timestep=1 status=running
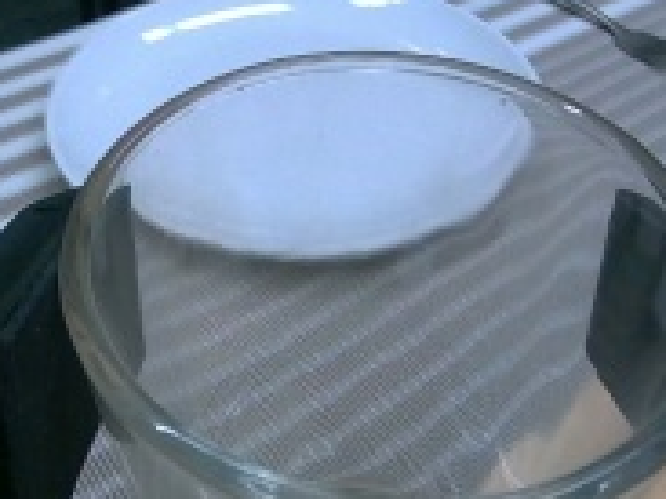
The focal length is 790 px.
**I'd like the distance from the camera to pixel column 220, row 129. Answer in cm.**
10.4 centimeters.

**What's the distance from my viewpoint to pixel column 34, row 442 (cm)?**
7.5 centimeters.

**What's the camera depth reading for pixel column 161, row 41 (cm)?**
35.5 centimeters.

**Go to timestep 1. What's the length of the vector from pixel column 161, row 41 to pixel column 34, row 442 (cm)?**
30.6 centimeters.

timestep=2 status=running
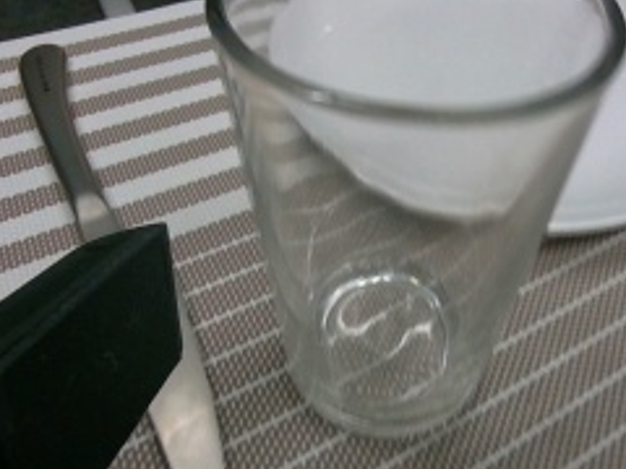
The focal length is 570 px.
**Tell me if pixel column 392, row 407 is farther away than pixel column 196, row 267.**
No.

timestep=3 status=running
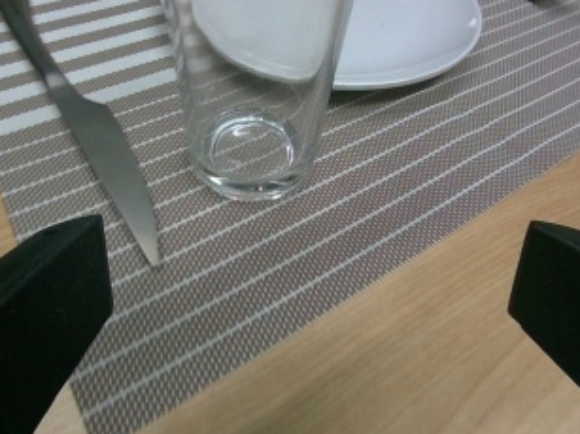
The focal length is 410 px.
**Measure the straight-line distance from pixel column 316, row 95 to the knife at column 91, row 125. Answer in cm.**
11.7 centimeters.

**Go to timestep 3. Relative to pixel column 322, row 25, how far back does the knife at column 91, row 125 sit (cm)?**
7.1 centimeters.

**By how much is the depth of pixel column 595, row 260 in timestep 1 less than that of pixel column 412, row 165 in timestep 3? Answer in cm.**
10.0 centimeters.

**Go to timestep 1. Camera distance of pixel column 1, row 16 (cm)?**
157.7 centimeters.

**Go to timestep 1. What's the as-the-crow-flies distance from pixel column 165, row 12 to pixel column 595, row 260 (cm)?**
30.7 centimeters.

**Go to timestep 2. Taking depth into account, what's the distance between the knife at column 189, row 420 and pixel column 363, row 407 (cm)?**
4.8 centimeters.

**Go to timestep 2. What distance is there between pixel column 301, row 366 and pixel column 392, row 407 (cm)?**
2.5 centimeters.

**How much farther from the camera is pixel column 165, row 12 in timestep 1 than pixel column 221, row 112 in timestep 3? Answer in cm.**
22.1 centimeters.

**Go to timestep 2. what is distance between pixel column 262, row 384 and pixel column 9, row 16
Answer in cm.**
157.9 centimeters.

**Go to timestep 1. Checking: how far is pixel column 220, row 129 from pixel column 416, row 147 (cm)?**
3.2 centimeters.

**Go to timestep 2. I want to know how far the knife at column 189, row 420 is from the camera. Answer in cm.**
15.7 centimeters.

